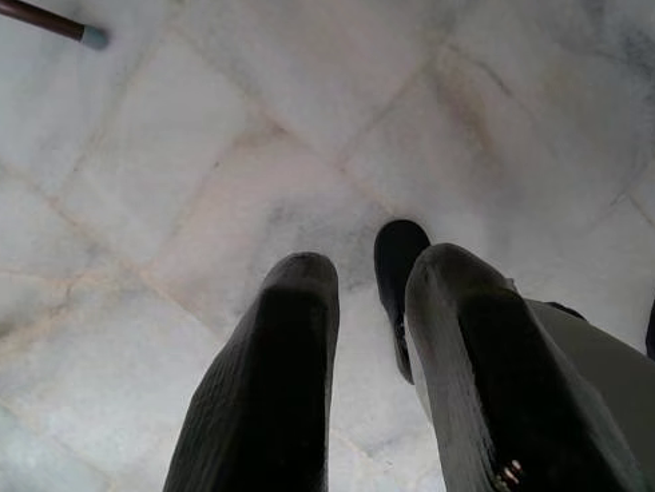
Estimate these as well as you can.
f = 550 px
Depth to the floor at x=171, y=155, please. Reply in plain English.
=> I'd say 26 inches.
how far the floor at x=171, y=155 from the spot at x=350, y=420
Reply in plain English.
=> I get 15 inches.
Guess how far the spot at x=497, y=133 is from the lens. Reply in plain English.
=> 25 inches, roughly.
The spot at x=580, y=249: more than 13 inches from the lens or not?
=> Yes.
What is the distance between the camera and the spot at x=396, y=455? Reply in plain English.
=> About 26 inches from the camera.
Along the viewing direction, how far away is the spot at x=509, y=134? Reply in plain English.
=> The camera is 25 inches from the spot at x=509, y=134.
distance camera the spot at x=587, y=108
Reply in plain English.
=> Roughly 24 inches.
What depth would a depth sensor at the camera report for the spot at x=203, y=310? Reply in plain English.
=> Looks like 26 inches.
